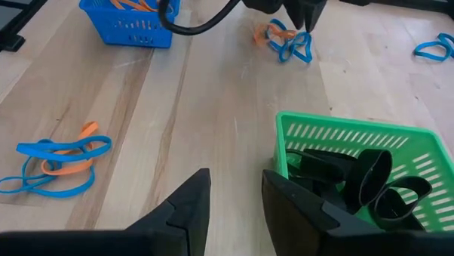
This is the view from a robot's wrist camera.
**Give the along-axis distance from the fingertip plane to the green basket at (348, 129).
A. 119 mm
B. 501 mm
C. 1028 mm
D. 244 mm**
A.

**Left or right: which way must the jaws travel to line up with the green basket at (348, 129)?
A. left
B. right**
B.

